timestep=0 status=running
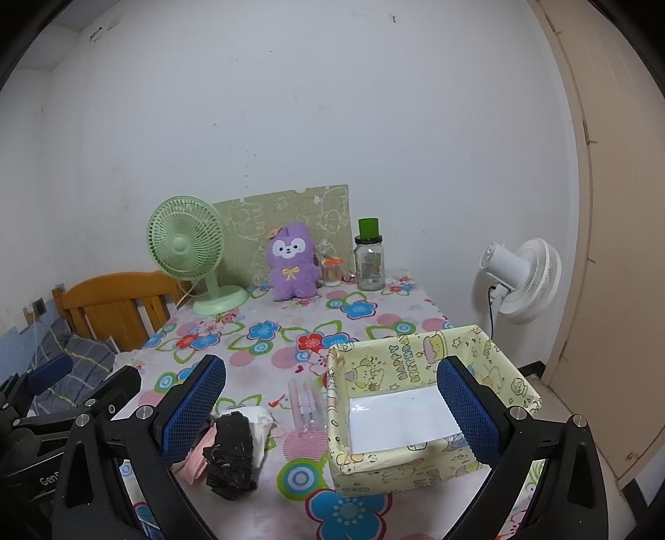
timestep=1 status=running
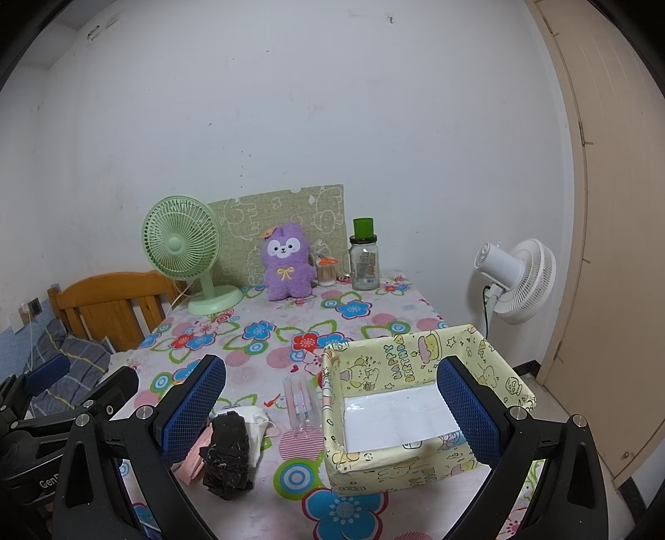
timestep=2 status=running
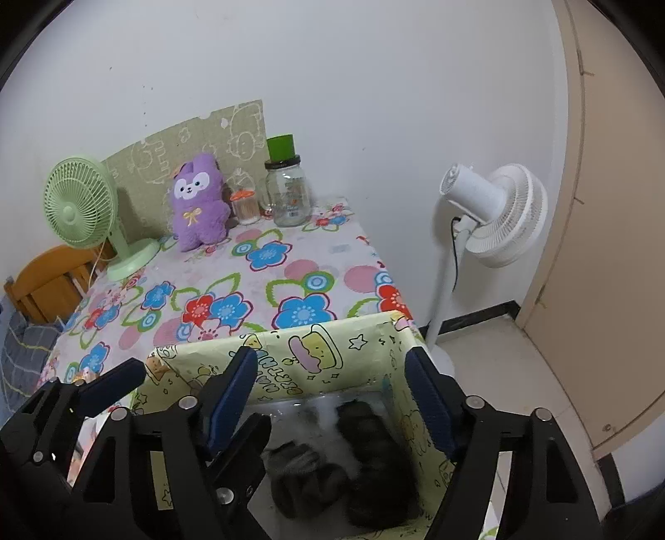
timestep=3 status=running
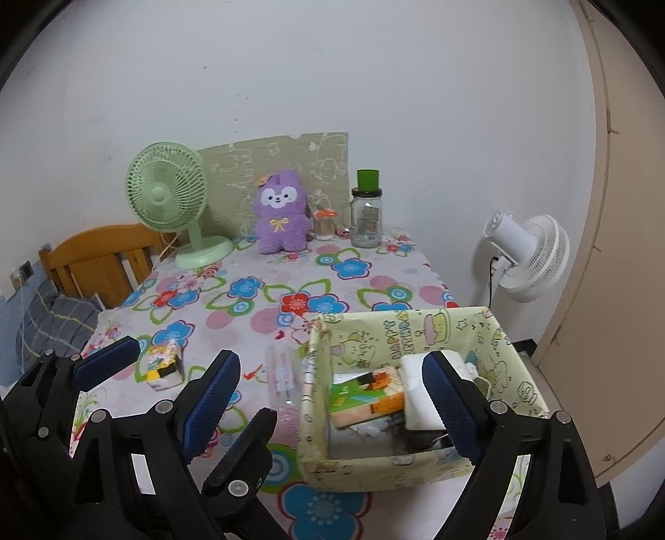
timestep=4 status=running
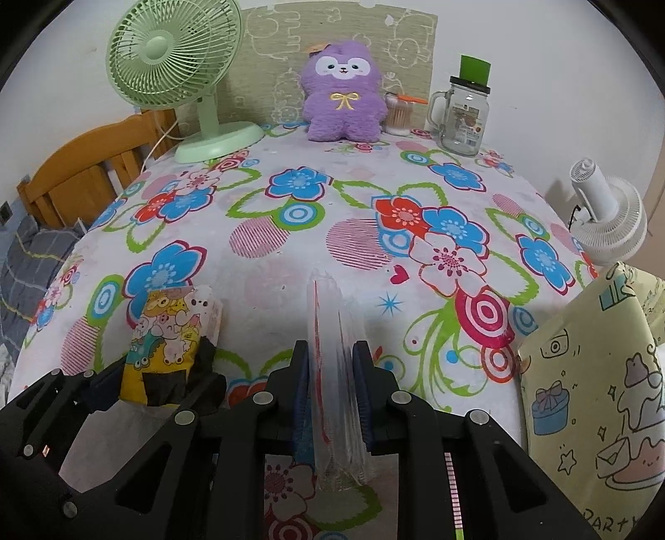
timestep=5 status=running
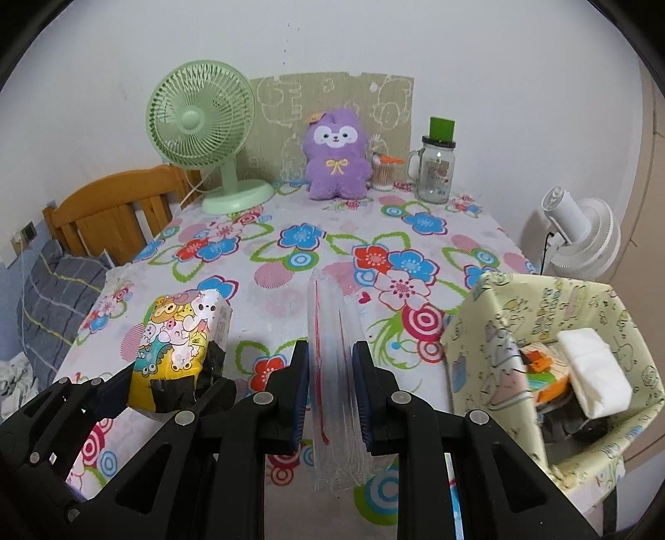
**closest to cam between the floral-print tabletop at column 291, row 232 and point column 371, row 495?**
point column 371, row 495

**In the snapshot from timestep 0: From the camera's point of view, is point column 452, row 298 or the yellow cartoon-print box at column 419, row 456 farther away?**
point column 452, row 298

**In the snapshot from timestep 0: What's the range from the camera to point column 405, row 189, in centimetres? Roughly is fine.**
73 centimeters

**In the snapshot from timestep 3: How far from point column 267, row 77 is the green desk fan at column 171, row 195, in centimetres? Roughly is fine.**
40 centimeters

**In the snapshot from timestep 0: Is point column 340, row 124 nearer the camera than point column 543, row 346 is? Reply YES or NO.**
YES

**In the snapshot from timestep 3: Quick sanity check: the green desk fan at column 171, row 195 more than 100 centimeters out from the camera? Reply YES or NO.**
NO

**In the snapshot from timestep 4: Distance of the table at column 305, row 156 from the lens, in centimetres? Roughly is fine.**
33 centimeters

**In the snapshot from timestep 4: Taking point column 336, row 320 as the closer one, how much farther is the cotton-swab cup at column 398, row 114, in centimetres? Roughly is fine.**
25 centimeters

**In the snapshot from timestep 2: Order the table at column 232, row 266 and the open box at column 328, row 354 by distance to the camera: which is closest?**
the open box

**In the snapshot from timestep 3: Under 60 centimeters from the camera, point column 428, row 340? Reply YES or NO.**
YES

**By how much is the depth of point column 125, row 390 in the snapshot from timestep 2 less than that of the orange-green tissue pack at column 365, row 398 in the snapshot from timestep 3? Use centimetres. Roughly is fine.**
11 centimeters

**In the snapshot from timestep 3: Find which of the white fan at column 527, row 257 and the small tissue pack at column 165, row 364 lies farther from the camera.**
the white fan

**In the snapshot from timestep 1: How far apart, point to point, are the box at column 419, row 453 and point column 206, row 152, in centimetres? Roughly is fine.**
86 centimeters

